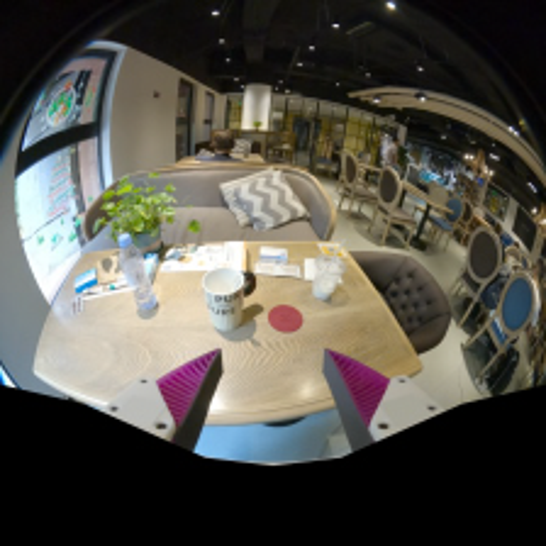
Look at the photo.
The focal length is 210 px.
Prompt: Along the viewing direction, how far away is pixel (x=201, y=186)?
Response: 1451 millimetres

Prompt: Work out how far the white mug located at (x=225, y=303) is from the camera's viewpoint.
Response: 415 millimetres

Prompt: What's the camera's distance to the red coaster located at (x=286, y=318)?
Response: 535 millimetres

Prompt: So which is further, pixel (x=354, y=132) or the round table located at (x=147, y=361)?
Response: Pixel (x=354, y=132)

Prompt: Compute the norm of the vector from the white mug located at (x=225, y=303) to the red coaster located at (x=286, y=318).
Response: 184 millimetres

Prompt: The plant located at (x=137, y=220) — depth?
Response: 540 millimetres

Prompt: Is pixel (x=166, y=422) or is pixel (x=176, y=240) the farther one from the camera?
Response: Pixel (x=176, y=240)

